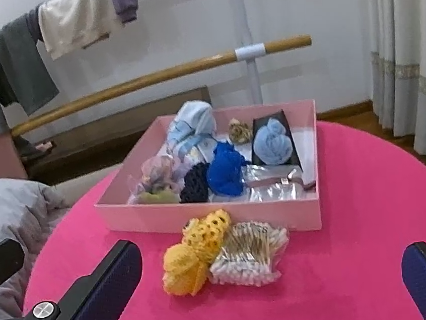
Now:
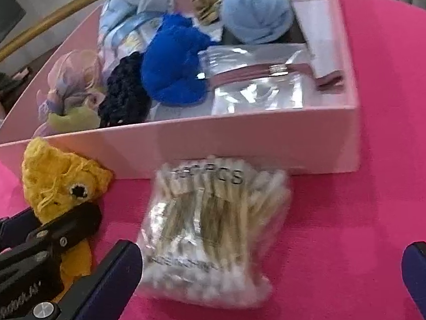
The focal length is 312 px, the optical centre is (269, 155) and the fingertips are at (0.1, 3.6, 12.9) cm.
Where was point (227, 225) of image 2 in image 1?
[261, 249]
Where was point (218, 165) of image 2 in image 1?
[256, 224]
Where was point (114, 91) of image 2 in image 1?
[191, 184]
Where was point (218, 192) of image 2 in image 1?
[256, 235]
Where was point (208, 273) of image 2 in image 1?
[253, 265]
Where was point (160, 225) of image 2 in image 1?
[229, 248]
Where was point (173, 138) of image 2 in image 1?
[230, 212]
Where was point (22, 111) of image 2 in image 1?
[117, 185]
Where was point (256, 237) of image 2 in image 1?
[273, 255]
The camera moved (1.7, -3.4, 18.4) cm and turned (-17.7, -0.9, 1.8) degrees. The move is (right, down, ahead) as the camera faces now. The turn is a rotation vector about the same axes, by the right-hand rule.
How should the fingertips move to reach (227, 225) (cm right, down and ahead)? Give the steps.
Match in image 1: (261, 249)
Lens distortion: small
With the camera's turn undone = (261, 249) rotated by (17.7, 0.9, -1.8) degrees = (268, 150)
Parallax in y = 150 − 225 = -75 px
Pixels from centre = 150 − 155 = -5 px
Depth = (focal length × move down − pixels from centre × move ahead) ÷ parallax = (312 × (-3.4) − (-5) × 18.4) ÷ (-75) = (-1060.8 − (-92)) ÷ (-75) = -968.8 ÷ (-75) = 12.9 cm
Right of the camera = (x − centre x) × depth ÷ focal length = (227 − 269) × 12.9 ÷ 312 = -1.7 cm
Down from the camera = (y − centre y) × depth ÷ focal length = (225 − 155) × 12.9 ÷ 312 = 2.9 cm
From the fingertips = (right, down, depth) − fingertips = (-1.7, 2.9, 12.9) − (0.1, 3.6, 12.9) = (-1.8, -0.7, 0.0) cm
Between the fingers? yes
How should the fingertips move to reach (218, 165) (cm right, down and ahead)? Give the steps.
Match in image 1: (256, 224)
Lens distortion: small
With the camera's turn undone = (256, 224) rotated by (17.7, 0.9, -1.8) degrees = (262, 127)
Parallax in x = 262 − 218 = 44 px
Pixels from centre = 262 − 269 = -7 px
Depth = (focal length × move right − pixels from centre × move ahead) ÷ parallax = (312 × 1.7 − (-7) × 18.4) ÷ 44 = (530.4 − (-128.8)) ÷ 44 = 659.2 ÷ 44 = 15.0 cm
Right of the camera = (x − centre x) × depth ÷ focal length = (218 − 269) × 15.0 ÷ 312 = -2.5 cm
Down from the camera = (y − centre y) × depth ÷ focal length = (165 − 155) × 15.0 ÷ 312 = 0.5 cm
From the fingertips = (right, down, depth) − fingertips = (-2.5, 0.5, 15.0) − (0.1, 3.6, 12.9) = (-2.6, -3.1, 2.1) cm
Between the fingers? no
